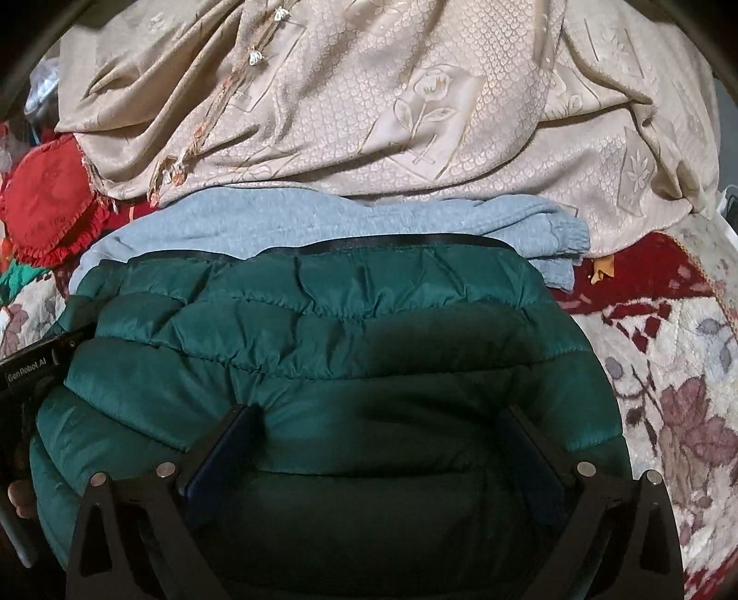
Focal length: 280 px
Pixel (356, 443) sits 10cm from the camera.
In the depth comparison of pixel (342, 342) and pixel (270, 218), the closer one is pixel (342, 342).
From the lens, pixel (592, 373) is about 10cm away.
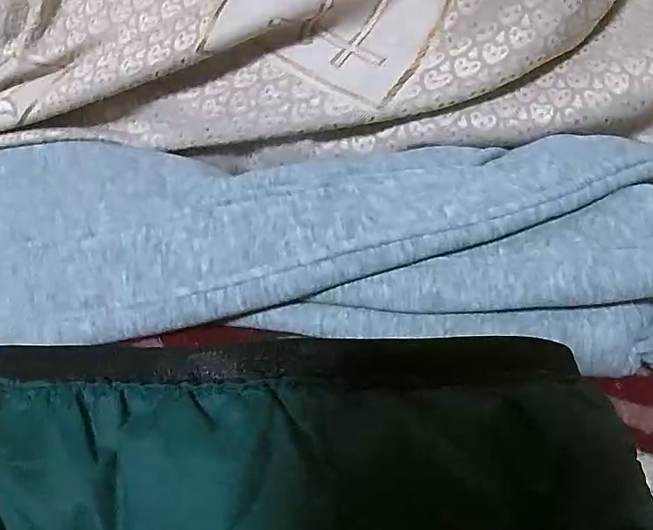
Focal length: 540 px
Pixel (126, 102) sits 28cm from the camera.
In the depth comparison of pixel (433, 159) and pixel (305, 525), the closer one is pixel (305, 525).
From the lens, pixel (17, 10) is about 28cm away.
